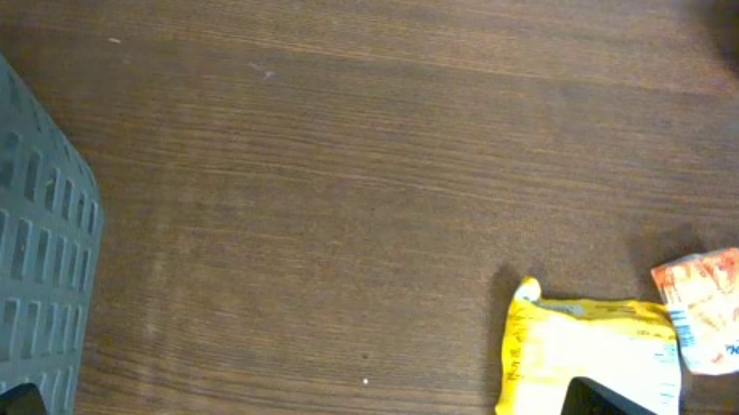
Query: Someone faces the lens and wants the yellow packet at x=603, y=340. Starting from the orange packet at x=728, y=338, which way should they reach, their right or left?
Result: right
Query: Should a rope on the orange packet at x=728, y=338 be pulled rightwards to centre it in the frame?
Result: no
